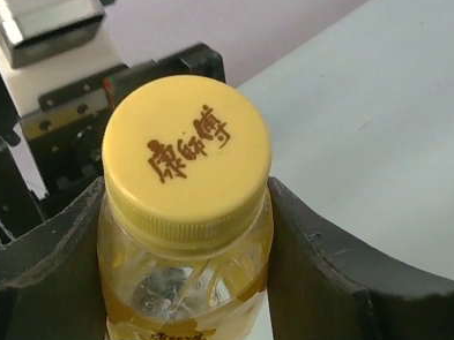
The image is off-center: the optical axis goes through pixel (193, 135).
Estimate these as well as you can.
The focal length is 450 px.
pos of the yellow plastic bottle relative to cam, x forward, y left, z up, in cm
8.4, 0.1, -1.5
